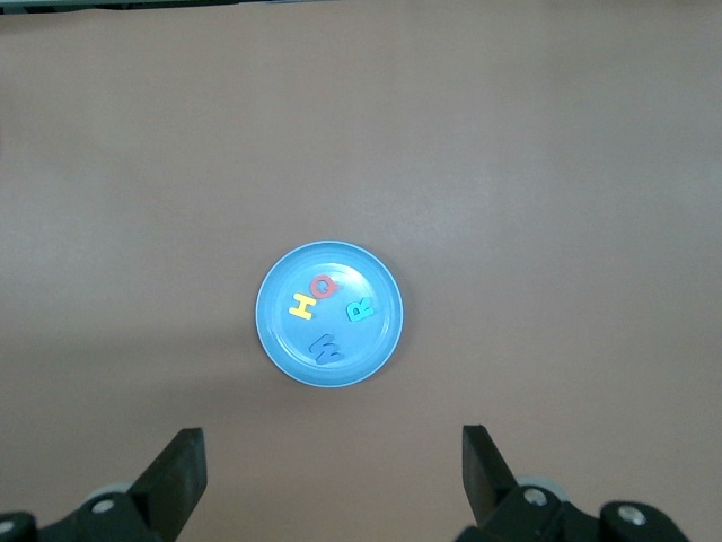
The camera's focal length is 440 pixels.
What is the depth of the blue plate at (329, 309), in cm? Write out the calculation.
Actual span ≈ 19.6 cm
Edges: (256, 313), (402, 313)
Span in pixels = 402 − 256 = 146 px
Depth = focal length × actual span / span in pixels = 440 × 19.6 / 146 = 59.1 cm
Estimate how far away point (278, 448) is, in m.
0.610
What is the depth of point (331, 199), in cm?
60.5
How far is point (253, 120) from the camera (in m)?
0.602
